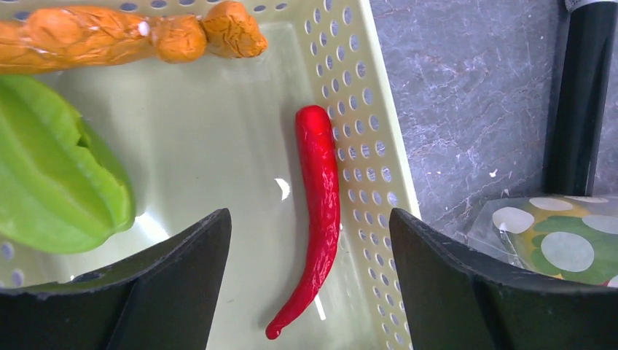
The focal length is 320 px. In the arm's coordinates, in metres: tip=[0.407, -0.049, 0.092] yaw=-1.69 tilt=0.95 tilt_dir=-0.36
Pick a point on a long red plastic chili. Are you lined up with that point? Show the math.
Long red plastic chili: at (317, 189)
Where the gripper would land, going straight down: (275, 205)
Error right in the image ≈ 0.024 m
Error up in the image ≈ 0.011 m
Image right, in the arm's axes = (cos(yaw), sin(yaw)) = (cos(-1.69), sin(-1.69)) = (-0.119, -0.993)
Image up, in the arm's axes = (-sin(yaw), cos(yaw)) = (0.993, -0.119)
Move = error right × image right + error up × image up = 0.024 × (-0.119, -0.993) + 0.011 × (0.993, -0.119) = (0.008, -0.025) m
Target = tip + move = (0.407, -0.049) + (0.008, -0.025) = (0.415, -0.074) m
Length of the move = √(0.008² + (-0.025)²) = 0.026 m
Lined up (within 0.02 m)? 0.026 ≥ 0.02, so no
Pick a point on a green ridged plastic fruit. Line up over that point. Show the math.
Green ridged plastic fruit: at (58, 175)
Where the gripper would land, going straight down: (275, 205)
Error right in the image ≈ -0.109 m
Error up in the image ≈ 0.019 m
Image right, in the arm's axes = (cos(yaw), sin(yaw)) = (cos(-1.69), sin(-1.69)) = (-0.119, -0.993)
Image up, in the arm's axes = (-sin(yaw), cos(yaw)) = (0.993, -0.119)
Move = error right × image right + error up × image up = -0.109 × (-0.119, -0.993) + 0.019 × (0.993, -0.119) = (0.032, 0.106) m
Target = tip + move = (0.407, -0.049) + (0.032, 0.106) = (0.439, 0.057) m
Length of the move = √(0.032² + 0.106²) = 0.111 m
Lined up already (within 0.02 m)? 0.111 ≥ 0.02, so no
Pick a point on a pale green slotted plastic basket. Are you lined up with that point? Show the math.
Pale green slotted plastic basket: at (364, 131)
Where the gripper would land, going straight down: (275, 205)
Error right in the image ≈ 0.041 m
Error up in the image ≈ 0.045 m
Image right, in the arm's axes = (cos(yaw), sin(yaw)) = (cos(-1.69), sin(-1.69)) = (-0.119, -0.993)
Image up, in the arm's axes = (-sin(yaw), cos(yaw)) = (0.993, -0.119)
Move = error right × image right + error up × image up = 0.041 × (-0.119, -0.993) + 0.045 × (0.993, -0.119) = (0.040, -0.046) m
Target = tip + move = (0.407, -0.049) + (0.040, -0.046) = (0.447, -0.095) m
Length of the move = √(0.040² + (-0.046)²) = 0.061 m
Lined up (within 0.02 m)? 0.061 ≥ 0.02, so no
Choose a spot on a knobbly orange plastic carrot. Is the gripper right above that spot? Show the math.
Knobbly orange plastic carrot: at (109, 33)
Where the gripper would land, going straight down: (275, 205)
Error right in the image ≈ -0.087 m
Error up in the image ≈ 0.081 m
Image right, in the arm's axes = (cos(yaw), sin(yaw)) = (cos(-1.69), sin(-1.69)) = (-0.119, -0.993)
Image up, in the arm's axes = (-sin(yaw), cos(yaw)) = (0.993, -0.119)
Move = error right × image right + error up × image up = -0.087 × (-0.119, -0.993) + 0.081 × (0.993, -0.119) = (0.091, 0.077) m
Target = tip + move = (0.407, -0.049) + (0.091, 0.077) = (0.498, 0.028) m
Length of the move = √(0.091² + 0.077²) = 0.119 m
Lined up (within 0.02 m)? 0.119 ≥ 0.02, so no
